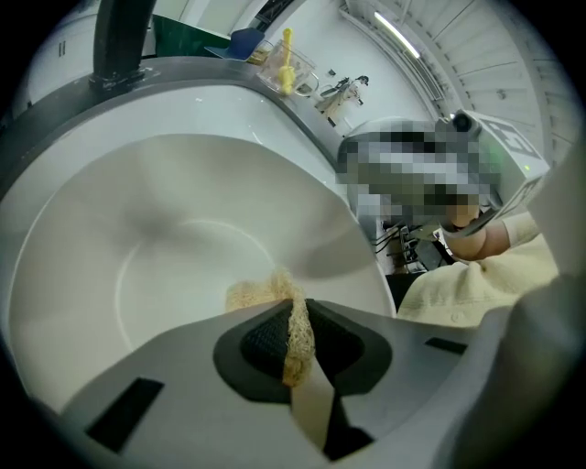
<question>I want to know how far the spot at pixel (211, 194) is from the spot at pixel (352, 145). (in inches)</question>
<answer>6.3</answer>
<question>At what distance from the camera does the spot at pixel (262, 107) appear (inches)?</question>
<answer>7.7</answer>
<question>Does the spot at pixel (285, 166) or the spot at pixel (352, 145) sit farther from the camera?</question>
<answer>spot at pixel (285, 166)</answer>
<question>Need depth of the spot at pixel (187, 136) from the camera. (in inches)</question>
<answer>4.5</answer>
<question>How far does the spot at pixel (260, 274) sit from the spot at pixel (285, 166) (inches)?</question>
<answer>5.2</answer>
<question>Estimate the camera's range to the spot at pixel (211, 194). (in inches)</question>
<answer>6.0</answer>
